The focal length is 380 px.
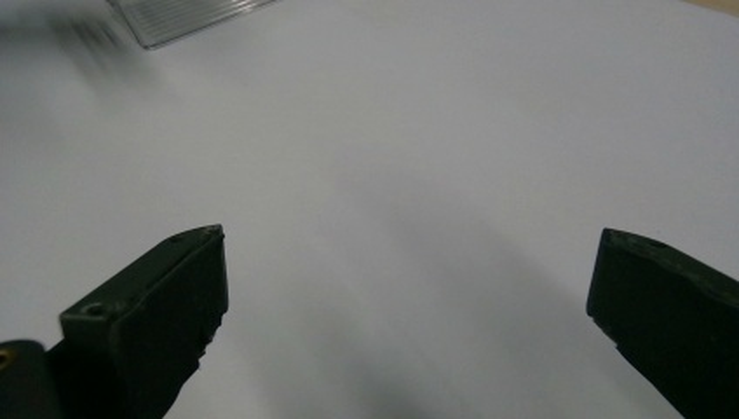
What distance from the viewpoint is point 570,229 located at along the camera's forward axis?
0.181 metres

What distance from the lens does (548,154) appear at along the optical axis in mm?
212

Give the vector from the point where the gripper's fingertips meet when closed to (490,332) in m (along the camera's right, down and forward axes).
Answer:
(0.040, 0.043, 0.040)

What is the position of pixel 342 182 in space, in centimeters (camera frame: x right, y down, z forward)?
(-1.4, -1.5, 20.8)

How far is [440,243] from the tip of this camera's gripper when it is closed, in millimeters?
73

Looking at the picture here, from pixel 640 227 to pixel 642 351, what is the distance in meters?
0.130

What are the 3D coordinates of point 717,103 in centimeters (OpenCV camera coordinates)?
(21.5, -6.5, 23.3)

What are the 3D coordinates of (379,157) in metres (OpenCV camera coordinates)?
(0.006, -0.029, 0.217)

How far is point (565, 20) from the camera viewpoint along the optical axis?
1.000 feet

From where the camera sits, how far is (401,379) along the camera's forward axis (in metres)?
0.144

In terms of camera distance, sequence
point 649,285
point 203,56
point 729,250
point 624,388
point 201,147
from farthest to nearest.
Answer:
point 203,56 > point 201,147 > point 729,250 > point 624,388 > point 649,285

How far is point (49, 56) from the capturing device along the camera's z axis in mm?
314

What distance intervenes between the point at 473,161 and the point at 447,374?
116 millimetres

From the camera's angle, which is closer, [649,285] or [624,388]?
[649,285]

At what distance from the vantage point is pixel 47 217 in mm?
206

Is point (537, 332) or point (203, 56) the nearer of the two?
point (537, 332)

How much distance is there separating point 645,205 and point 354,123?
6.45 inches

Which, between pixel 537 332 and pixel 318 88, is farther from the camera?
pixel 318 88

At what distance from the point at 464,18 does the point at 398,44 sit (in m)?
0.068

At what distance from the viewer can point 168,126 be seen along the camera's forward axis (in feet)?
0.811

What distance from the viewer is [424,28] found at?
1.006 ft

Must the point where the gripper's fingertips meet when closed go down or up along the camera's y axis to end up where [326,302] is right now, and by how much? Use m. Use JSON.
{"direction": "down", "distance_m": 0.034}

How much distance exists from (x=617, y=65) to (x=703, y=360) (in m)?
0.264

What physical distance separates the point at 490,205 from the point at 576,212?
0.041 m

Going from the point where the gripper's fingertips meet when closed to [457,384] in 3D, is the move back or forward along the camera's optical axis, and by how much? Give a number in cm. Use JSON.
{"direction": "forward", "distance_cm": 2.9}

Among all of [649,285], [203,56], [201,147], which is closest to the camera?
[649,285]

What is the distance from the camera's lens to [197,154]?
229 mm
